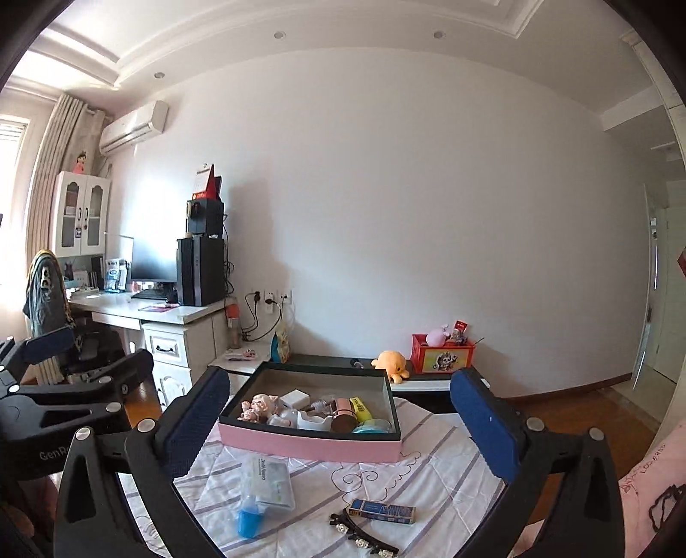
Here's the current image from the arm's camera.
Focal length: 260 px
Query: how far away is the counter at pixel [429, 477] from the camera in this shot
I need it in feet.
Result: 1.0
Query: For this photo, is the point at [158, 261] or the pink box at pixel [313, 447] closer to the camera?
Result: pink box at pixel [313, 447]
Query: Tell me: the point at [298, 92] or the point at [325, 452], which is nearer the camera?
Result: point at [325, 452]
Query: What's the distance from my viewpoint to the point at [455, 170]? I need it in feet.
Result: 4.5
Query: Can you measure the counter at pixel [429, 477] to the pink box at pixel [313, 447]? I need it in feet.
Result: 0.6
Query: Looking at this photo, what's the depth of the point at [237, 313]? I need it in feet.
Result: 4.8
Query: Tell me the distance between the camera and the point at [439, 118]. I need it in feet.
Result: 4.4
